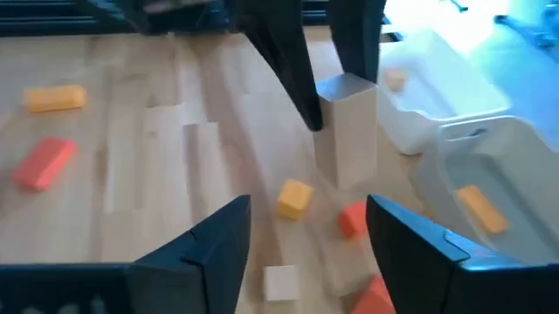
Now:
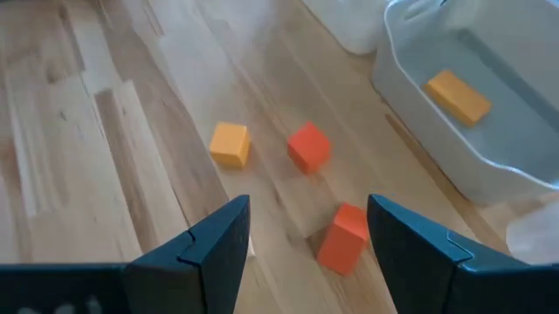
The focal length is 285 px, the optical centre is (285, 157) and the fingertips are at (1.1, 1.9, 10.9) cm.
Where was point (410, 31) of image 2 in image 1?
[448, 148]
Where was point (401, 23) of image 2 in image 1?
[444, 141]
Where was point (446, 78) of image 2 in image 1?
[473, 192]
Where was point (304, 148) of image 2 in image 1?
[355, 219]
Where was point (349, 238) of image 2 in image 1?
[380, 305]
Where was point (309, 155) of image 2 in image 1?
[359, 226]
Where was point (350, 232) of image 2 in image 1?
[382, 299]
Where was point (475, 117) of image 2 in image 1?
[494, 229]
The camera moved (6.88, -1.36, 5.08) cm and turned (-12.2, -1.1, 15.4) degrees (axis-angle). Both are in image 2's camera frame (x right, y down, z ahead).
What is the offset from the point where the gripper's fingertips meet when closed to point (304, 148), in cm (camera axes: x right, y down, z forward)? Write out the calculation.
In image 1: (355, 219)
Lens distortion: small
Without the rotation = (355, 219) rotated by (12.2, 1.1, -15.4) degrees = (365, 137)
Parallax in x = 365 - 304 = 61 px
Pixels from centre = 365 - 285 = 80 px
Depth = (focal length · move right - pixels from centre · move ahead) / parallax = (285 · 6.88 - 80 · 5.08) / 61 = (1960.8 - 406.4) / 61 = 1554.4 / 61 = 25.5 cm
Right of the camera = (x - centre x) · depth / focal length = (304 - 285) · 25.5 / 285 = 1.7 cm
Down from the camera = (y - centre y) · depth / focal length = (148 - 157) · 25.5 / 285 = -0.8 cm
From the fingertips = (right, down, depth) - fingertips = (1.7, -0.8, 25.5) - (1.1, 1.9, 10.9) = (0.6, -2.7, 14.6) cm
If I closed now, would that point be between the fingertips? no
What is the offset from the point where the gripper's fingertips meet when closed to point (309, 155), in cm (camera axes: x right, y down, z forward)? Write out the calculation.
In image 1: (359, 226)
Lens distortion: small
Without the rotation = (359, 226) rotated by (12.2, 1.1, -15.4) degrees = (371, 143)
Parallax in x = 371 - 309 = 62 px
Pixels from centre = 371 - 285 = 86 px
Depth = (focal length · move right - pixels from centre · move ahead) / parallax = (285 · 6.88 - 86 · 5.08) / 62 = (1960.8 - 436.88) / 62 = 1523.92 / 62 = 24.6 cm
Right of the camera = (x - centre x) · depth / focal length = (309 - 285) · 24.6 / 285 = 2.1 cm
Down from the camera = (y - centre y) · depth / focal length = (155 - 157) · 24.6 / 285 = -0.2 cm
From the fingertips = (right, down, depth) - fingertips = (2.1, -0.2, 24.6) - (1.1, 1.9, 10.9) = (1.0, -2.1, 13.7) cm
If I closed now, would that point be between the fingertips? no
